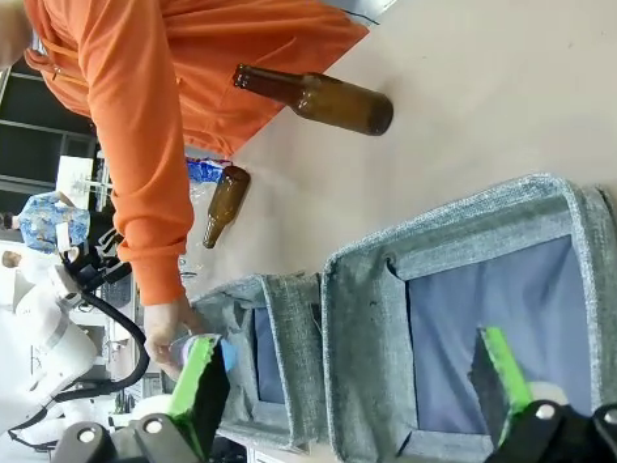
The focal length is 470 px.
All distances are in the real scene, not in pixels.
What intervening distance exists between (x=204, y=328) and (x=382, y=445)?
390 mm

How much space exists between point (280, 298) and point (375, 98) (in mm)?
260

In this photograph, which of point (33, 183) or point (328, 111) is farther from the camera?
point (33, 183)

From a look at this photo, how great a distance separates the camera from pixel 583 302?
0.312m

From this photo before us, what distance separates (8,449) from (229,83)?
6050 millimetres

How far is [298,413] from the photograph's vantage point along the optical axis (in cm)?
52.1

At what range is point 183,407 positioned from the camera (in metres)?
0.109

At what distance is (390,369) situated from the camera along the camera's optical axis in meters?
0.487

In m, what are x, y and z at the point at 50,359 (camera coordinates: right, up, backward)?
(-0.514, -0.256, -0.816)

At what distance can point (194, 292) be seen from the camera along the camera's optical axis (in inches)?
45.25

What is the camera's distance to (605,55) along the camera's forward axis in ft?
1.013

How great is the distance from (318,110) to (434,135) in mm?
131

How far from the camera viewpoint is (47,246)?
13.733 feet

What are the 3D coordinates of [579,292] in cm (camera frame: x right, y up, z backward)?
(20.6, -4.9, -31.6)

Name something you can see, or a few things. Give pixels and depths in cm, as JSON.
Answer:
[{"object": "basket", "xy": [471, 219], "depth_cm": 35.4}]

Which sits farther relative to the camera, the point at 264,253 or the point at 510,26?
the point at 264,253

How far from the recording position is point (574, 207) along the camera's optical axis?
10.02 inches

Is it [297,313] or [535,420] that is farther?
[297,313]
